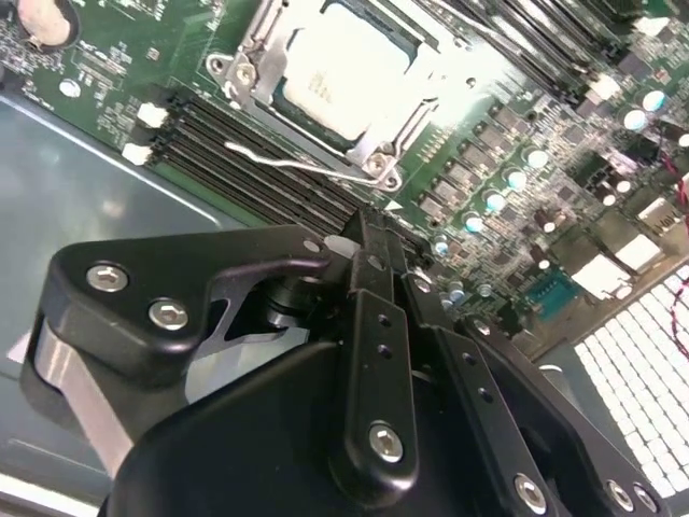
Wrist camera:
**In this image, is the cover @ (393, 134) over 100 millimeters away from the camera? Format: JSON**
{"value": true}

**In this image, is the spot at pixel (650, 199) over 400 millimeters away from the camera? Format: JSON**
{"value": false}

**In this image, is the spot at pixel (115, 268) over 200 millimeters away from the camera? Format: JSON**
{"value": false}

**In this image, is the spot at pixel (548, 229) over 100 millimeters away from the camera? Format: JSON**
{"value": true}

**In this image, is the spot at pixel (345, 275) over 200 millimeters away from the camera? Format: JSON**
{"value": false}

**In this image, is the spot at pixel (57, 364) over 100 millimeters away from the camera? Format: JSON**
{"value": false}

